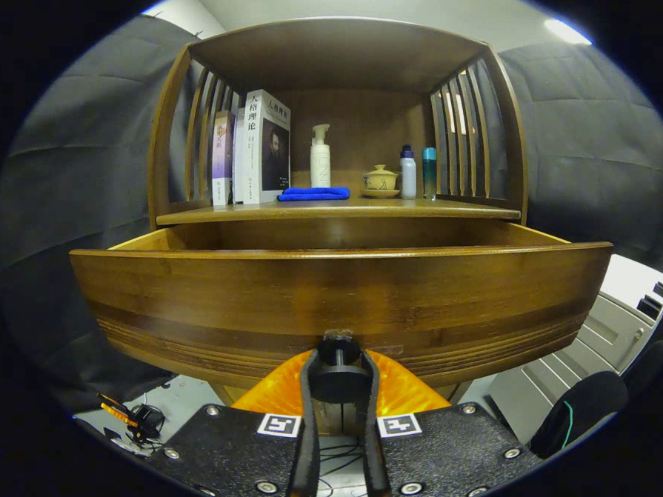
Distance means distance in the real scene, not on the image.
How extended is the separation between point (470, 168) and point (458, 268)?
0.393 meters

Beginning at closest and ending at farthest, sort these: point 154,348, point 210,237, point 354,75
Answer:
point 154,348
point 210,237
point 354,75

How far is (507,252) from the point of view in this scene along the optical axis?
12.8 centimetres

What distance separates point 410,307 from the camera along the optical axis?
13.9 centimetres

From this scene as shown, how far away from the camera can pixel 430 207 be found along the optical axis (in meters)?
0.287

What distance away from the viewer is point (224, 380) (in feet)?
0.534

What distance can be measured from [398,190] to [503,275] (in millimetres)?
407

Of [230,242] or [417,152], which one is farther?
[417,152]

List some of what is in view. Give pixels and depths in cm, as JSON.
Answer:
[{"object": "brown wooden drawer", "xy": [341, 294], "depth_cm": 13.8}]

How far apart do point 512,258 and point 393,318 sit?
9.3cm

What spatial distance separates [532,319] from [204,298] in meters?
0.255

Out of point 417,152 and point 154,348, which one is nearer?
point 154,348

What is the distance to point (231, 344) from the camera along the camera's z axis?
15.1 centimetres

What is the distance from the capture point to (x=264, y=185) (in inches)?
17.06

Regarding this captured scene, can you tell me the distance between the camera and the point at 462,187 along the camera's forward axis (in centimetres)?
45.7

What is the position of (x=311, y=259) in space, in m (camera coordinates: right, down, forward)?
(-0.011, 0.007, 0.133)

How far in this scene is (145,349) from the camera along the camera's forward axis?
0.163 meters

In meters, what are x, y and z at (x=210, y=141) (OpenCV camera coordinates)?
(-0.255, -0.259, 0.417)
